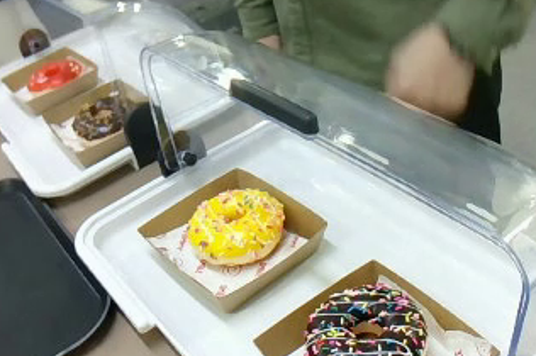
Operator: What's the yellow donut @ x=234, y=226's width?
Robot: 9.0 centimeters.
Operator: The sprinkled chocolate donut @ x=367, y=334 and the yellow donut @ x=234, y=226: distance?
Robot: 18.1 centimeters.
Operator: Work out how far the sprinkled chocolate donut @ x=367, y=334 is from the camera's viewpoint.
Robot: 44.0 centimeters.
